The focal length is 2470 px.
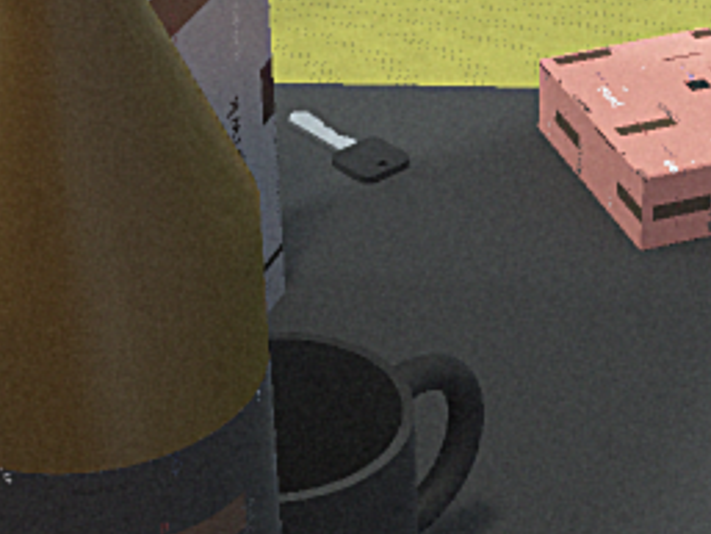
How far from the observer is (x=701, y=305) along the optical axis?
0.786 m

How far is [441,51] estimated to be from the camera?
2.395 m

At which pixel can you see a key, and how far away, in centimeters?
(352, 153), 86.7 centimeters

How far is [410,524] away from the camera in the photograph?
61.9 centimetres

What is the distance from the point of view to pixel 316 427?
0.655 metres

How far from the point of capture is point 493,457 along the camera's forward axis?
2.373ft

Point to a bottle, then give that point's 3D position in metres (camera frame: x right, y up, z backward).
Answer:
(81, 344), at (-0.051, -0.014, -0.462)

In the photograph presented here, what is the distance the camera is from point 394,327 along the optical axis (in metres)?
0.781
